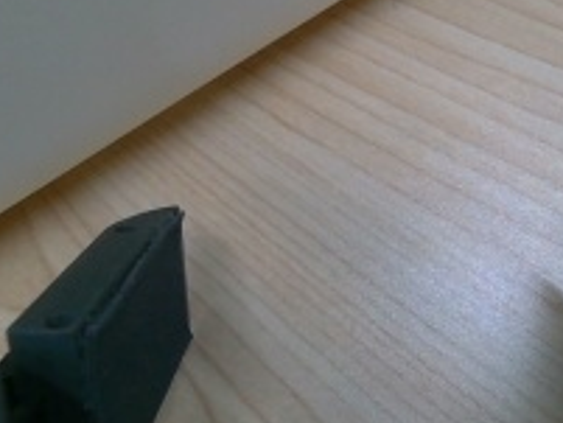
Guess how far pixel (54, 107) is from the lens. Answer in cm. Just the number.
13.1
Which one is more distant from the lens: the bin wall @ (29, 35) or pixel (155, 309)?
bin wall @ (29, 35)
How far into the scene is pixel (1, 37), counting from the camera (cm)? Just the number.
11.4
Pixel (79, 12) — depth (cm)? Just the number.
11.9
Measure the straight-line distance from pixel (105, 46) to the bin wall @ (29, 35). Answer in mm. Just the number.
15
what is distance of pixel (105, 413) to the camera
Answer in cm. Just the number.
7.0
